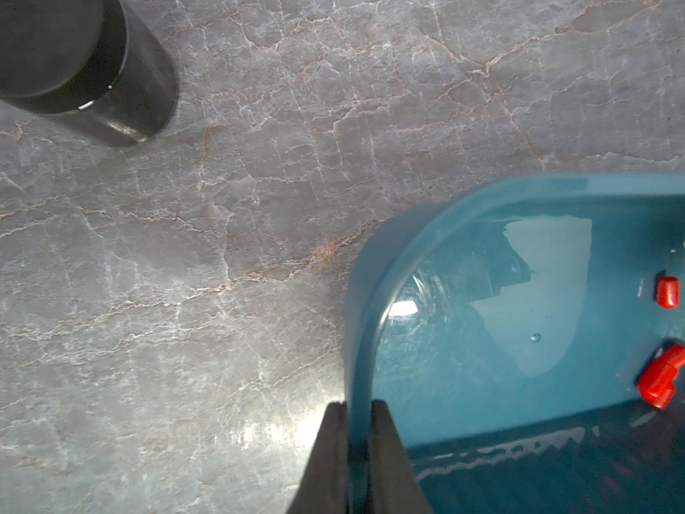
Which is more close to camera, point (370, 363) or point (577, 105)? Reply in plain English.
For point (370, 363) versus point (577, 105), closer to the camera is point (370, 363).
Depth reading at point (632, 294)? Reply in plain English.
Point (632, 294) lies at roughly 17.0 cm from the camera.
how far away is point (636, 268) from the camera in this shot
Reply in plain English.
The range from the camera to point (636, 268) is 16.7 cm.
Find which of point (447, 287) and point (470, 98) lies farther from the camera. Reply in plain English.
Between point (447, 287) and point (470, 98), the more distant from the lens is point (470, 98).
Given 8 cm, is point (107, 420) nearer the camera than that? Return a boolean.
False
